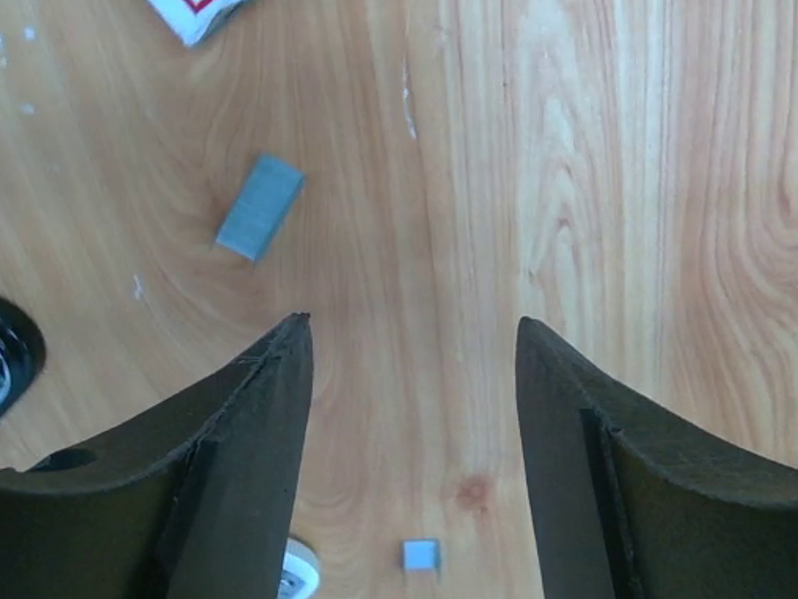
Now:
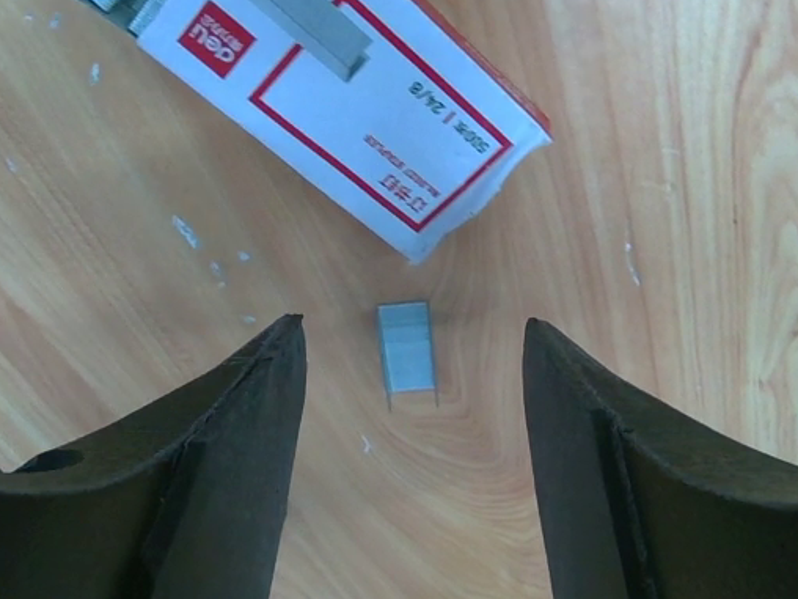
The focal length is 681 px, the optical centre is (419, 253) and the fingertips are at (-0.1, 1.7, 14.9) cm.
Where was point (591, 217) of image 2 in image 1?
[371, 53]
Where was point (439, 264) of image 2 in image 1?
[218, 65]
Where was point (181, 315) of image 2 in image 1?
out of view
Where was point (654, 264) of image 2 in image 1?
[430, 118]
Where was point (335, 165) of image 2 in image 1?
out of view
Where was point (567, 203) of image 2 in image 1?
[350, 32]
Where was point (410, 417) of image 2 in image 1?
[189, 260]
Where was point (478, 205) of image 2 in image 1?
out of view
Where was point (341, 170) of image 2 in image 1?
out of view
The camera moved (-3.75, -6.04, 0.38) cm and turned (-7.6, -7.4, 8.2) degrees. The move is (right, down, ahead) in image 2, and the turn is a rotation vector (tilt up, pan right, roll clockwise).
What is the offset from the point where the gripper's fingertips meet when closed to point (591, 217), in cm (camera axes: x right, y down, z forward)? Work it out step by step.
In image 1: (371, 53)
Lens distortion: small
With the camera's turn undone = (371, 53) rotated by (7.6, 7.4, -8.2) degrees = (423, -46)
Parallax in y = -46 - 217 = -263 px
Pixels from centre = -46 - 253 = -299 px
Depth = (focal length × move down - pixels from centre × move ahead) / parallax = (681 × (-6.04) - (-299) × 0.38) / (-263) = (-4113.24 - (-113.62)) / (-263) = -3999.62 / (-263) = 15.2 cm
Right of the camera = (x - centre x) × depth / focal length = (591 - 419) × 15.2 / 681 = 3.8 cm
Down from the camera = (y - centre y) × depth / focal length = (217 - 253) × 15.2 / 681 = -0.8 cm
From the fingertips = (right, down, depth) - fingertips = (3.8, -0.8, 15.2) - (-0.1, 1.7, 14.9) = (3.9, -2.5, 0.3) cm
Between the fingers? no
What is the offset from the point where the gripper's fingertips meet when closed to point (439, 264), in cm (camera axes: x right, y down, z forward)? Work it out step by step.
In image 1: (218, 65)
Lens distortion: small
With the camera's turn undone = (218, 65) rotated by (7.6, 7.4, -8.2) degrees = (273, -3)
Parallax in y = -3 - 264 = -267 px
Pixels from centre = -3 - 253 = -256 px
Depth = (focal length × move down - pixels from centre × move ahead) / parallax = (681 × (-6.04) - (-256) × 0.38) / (-267) = (-4113.24 - (-97.28)) / (-267) = -4015.96 / (-267) = 15.0 cm
Right of the camera = (x - centre x) × depth / focal length = (439 - 419) × 15.0 / 681 = 0.4 cm
Down from the camera = (y - centre y) × depth / focal length = (264 - 253) × 15.0 / 681 = 0.2 cm
From the fingertips = (right, down, depth) - fingertips = (0.4, 0.2, 15.0) - (-0.1, 1.7, 14.9) = (0.5, -1.5, 0.1) cm
Between the fingers? maybe
